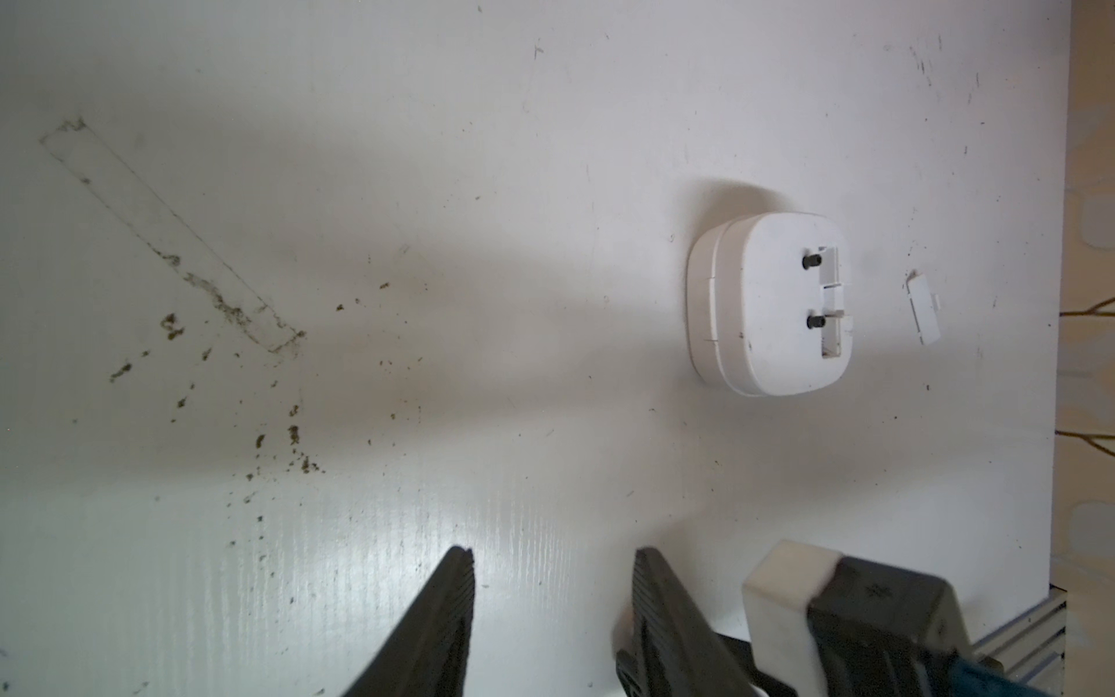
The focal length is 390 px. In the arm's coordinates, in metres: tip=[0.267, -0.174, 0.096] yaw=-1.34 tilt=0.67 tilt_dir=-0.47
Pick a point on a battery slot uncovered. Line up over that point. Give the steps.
Battery slot uncovered: pixel (832, 338)
Spot straight below the gripper: (469, 475)
Gap right in the image ≈ 0.192 m
Gap up in the image ≈ 0.057 m
Image right, in the arm's axes = (cos(yaw), sin(yaw)) = (cos(-1.34), sin(-1.34)) = (0.229, -0.973)
Image up, in the arm's axes = (-sin(yaw), cos(yaw)) = (0.973, 0.229)
Move = gap right · image right + gap up · image up = 0.192 · (0.229, -0.973) + 0.057 · (0.973, 0.229) = (0.099, -0.174) m
Goal = tip + move = (0.267, -0.174) + (0.099, -0.174) = (0.366, -0.348) m
Length of the move = √(0.099² + (-0.174)²) = 0.200 m
Lined up already (within 0.02 m)? 0.200 ≥ 0.02, so no
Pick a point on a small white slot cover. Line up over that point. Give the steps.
Small white slot cover: pixel (923, 308)
Spot straight below the gripper: (469, 475)
Gap right in the image ≈ 0.373 m
Gap up in the image ≈ 0.084 m
Image right, in the arm's axes = (cos(yaw), sin(yaw)) = (cos(-1.34), sin(-1.34)) = (0.229, -0.973)
Image up, in the arm's axes = (-sin(yaw), cos(yaw)) = (0.973, 0.229)
Move = gap right · image right + gap up · image up = 0.373 · (0.229, -0.973) + 0.084 · (0.973, 0.229) = (0.167, -0.344) m
Goal = tip + move = (0.267, -0.174) + (0.167, -0.344) = (0.434, -0.518) m
Length of the move = √(0.167² + (-0.344)²) = 0.382 m
Lined up already (within 0.02 m)? 0.382 ≥ 0.02, so no
